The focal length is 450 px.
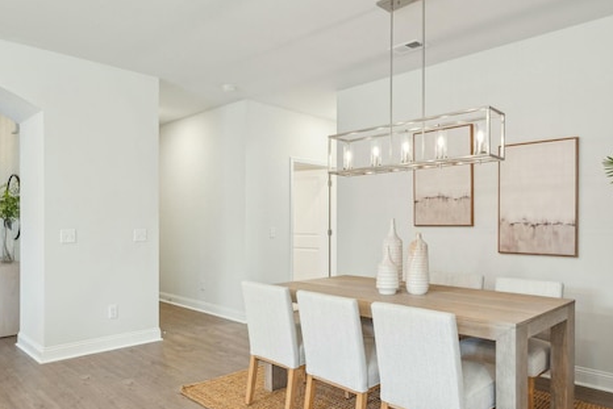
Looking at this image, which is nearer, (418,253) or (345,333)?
(345,333)

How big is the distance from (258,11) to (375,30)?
0.89 metres

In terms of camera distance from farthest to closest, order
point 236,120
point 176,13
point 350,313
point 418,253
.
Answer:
point 236,120 → point 176,13 → point 418,253 → point 350,313

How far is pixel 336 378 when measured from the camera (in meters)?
2.35

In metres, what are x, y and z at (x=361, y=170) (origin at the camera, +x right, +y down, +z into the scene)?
(0.37, -0.23, 3.00)

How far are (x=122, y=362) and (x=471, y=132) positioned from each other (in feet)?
11.6

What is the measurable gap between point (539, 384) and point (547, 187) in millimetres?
1482

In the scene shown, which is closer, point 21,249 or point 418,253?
point 418,253

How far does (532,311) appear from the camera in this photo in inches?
85.9

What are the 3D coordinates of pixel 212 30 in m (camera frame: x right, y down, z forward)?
(-0.70, -1.31, 3.51)

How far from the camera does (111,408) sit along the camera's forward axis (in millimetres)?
2880

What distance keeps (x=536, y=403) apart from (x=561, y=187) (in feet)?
5.08

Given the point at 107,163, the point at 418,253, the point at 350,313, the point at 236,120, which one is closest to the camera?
the point at 350,313

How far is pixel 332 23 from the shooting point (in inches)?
130

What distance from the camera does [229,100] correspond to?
17.9 feet

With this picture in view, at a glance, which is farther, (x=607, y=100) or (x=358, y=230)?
(x=358, y=230)

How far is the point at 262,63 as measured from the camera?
165 inches

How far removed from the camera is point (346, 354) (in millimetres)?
2264

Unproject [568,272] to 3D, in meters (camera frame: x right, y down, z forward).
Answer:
(1.95, 0.51, 3.21)

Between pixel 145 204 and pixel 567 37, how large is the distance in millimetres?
3943

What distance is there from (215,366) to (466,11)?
3.29m

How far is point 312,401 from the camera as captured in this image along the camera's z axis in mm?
2514

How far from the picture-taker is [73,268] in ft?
13.3
